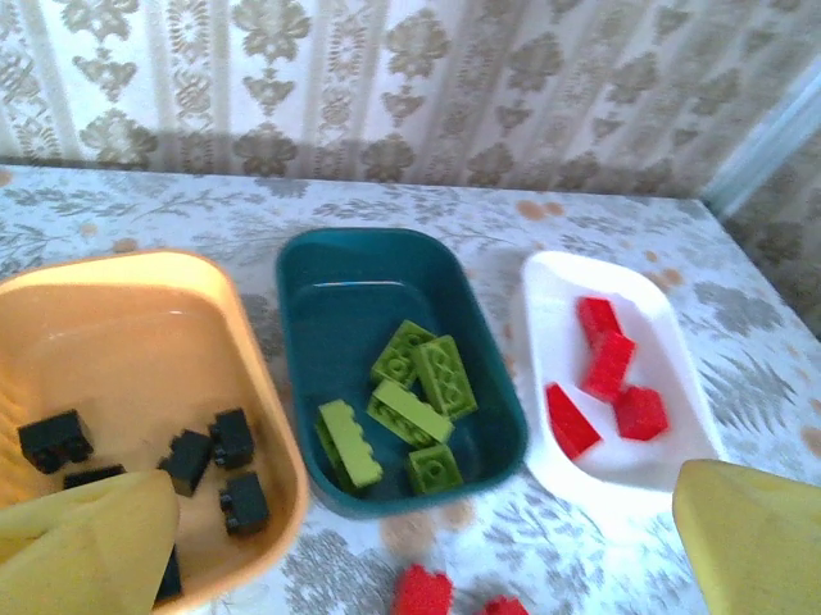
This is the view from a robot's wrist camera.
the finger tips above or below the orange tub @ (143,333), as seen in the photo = Below.
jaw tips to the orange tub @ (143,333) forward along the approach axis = 0.276 m.
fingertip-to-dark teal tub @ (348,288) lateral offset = Left by 0.067 m.
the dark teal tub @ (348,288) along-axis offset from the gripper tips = 0.371 m.
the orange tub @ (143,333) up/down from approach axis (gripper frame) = Down by 0.118 m.
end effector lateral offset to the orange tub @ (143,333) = Left by 0.219 m.
